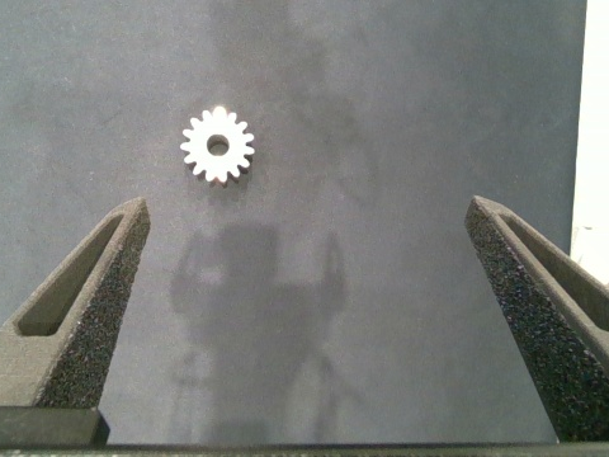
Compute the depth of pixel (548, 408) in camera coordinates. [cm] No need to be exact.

about 9 cm

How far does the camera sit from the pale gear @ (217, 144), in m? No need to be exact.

about 0.30 m

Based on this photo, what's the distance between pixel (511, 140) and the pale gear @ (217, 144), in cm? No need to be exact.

about 24 cm

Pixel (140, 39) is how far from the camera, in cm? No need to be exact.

about 30 cm

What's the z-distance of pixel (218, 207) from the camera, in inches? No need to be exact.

about 12 in

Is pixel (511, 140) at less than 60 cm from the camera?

yes

